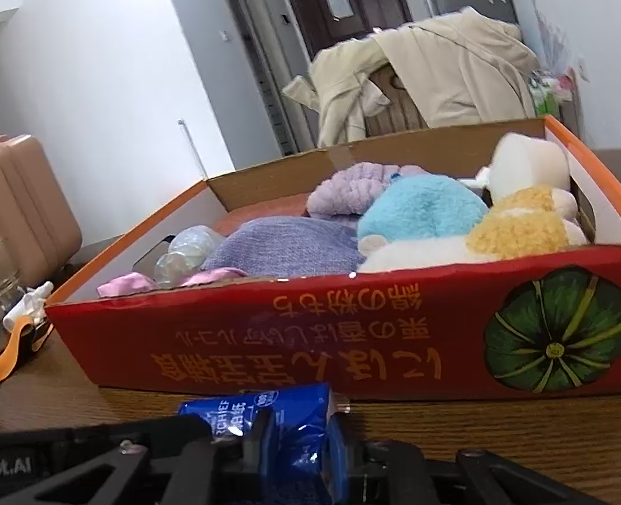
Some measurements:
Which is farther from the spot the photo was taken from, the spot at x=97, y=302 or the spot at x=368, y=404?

The spot at x=97, y=302

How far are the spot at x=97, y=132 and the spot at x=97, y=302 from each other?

322.9 centimeters

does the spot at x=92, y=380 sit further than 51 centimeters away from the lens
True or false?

False

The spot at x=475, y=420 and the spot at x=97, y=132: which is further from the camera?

The spot at x=97, y=132

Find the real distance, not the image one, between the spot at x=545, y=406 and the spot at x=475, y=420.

3.1 centimeters

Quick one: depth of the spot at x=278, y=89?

382.0 centimeters

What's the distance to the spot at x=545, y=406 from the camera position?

14.9 centimeters

